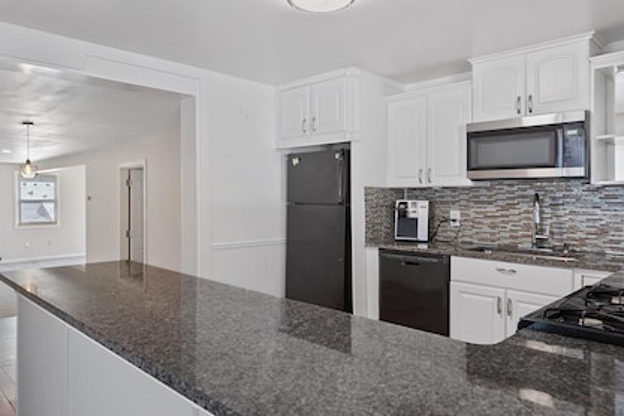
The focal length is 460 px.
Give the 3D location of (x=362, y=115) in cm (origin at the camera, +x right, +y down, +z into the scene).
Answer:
(40, -74, 367)

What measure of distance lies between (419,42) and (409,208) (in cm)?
133

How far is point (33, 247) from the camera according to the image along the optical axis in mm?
10700

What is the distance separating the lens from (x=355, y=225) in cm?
370

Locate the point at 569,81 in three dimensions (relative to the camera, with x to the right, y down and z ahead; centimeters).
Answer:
(164, -81, 301)

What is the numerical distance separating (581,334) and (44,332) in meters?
1.84

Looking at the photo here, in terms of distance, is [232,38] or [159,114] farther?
[159,114]

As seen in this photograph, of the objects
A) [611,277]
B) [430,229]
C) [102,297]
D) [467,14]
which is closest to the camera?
[102,297]

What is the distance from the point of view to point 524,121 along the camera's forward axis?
3161 mm

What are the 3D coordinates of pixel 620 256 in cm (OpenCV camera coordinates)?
(197, 31, 307)

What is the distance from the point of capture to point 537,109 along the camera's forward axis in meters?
3.14

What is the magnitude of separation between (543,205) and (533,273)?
0.79 metres

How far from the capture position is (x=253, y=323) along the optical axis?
4.14ft

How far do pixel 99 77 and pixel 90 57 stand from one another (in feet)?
0.43

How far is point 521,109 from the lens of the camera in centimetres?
321

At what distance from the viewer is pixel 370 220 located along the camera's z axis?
3.80 meters

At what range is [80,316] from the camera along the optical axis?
4.30 ft

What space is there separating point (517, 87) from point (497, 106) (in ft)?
0.57

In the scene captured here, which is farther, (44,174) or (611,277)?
(44,174)

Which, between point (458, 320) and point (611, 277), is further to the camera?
point (458, 320)

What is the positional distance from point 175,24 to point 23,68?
38.9 inches

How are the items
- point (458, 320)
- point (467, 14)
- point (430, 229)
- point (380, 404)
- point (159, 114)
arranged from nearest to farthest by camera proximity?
1. point (380, 404)
2. point (467, 14)
3. point (458, 320)
4. point (430, 229)
5. point (159, 114)

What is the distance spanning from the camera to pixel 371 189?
381cm
